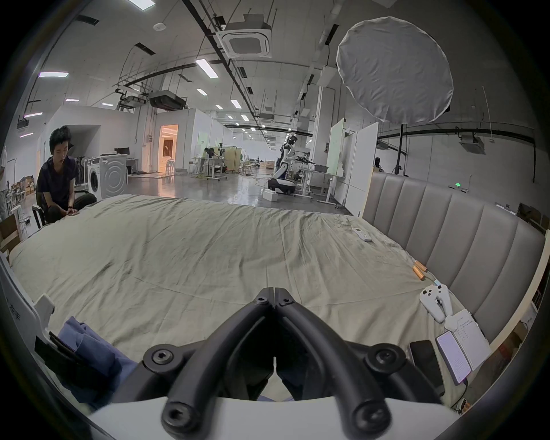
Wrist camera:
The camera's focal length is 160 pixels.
lens-to-point (145,216) distance	0.64 meters
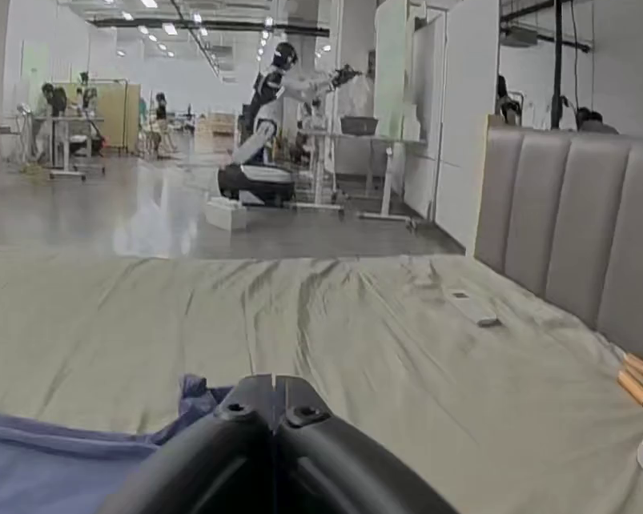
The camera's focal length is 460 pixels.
lens-to-point (167,74) distance	6.55 meters
